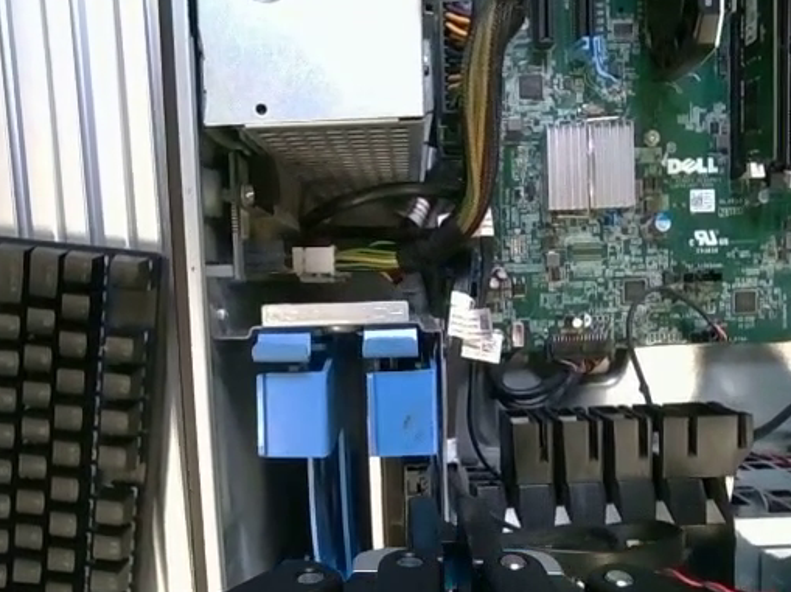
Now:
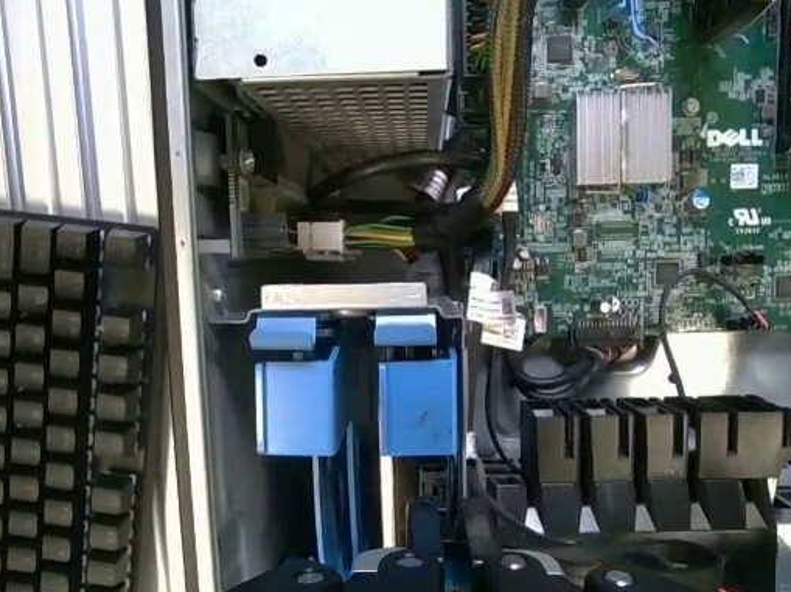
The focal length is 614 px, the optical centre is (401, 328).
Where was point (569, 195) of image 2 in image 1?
[542, 219]
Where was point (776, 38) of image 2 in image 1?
[726, 75]
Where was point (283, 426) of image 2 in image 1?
[281, 431]
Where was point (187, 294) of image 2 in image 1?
[196, 313]
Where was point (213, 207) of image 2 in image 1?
[217, 235]
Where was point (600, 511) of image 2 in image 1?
[574, 510]
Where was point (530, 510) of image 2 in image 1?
[509, 509]
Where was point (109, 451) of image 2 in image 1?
[112, 464]
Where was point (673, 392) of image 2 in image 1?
[641, 400]
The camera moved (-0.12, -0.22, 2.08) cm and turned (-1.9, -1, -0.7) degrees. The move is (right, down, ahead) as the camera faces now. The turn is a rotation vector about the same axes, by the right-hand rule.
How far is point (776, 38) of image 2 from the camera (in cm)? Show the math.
Same point in image 1: (726, 75)
Lens distortion: small
Corrected for the turn = (726, 75) rotated by (1.9, 1, 0.7) degrees = (748, 52)
Shift in x = 748 − 776 = -28 px
Pixels from centre = 748 − 401 = 347 px
Depth = (focal length × move right − pixels from centre × move ahead) / shift = (614 × (-0.12) − 347 × 2.08) / (-28) = (-73.68 − 721.76) / (-28) = -795.44 / (-28) = 28.4 cm
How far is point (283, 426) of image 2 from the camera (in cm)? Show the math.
Same point in image 1: (281, 431)
Lens distortion: small
Corrected for the turn = (281, 431) rotated by (1.9, 1, 0.7) degrees = (292, 408)
Shift in y = 408 − 426 = -18 px
Pixels from centre = 408 − 328 = 80 px
Depth = (focal length × move down − pixels from centre × move ahead) / shift = (614 × (-0.22) − 80 × 2.08) / (-18) = (-135.08 − 166.4) / (-18) = -301.48 / (-18) = 16.7 cm
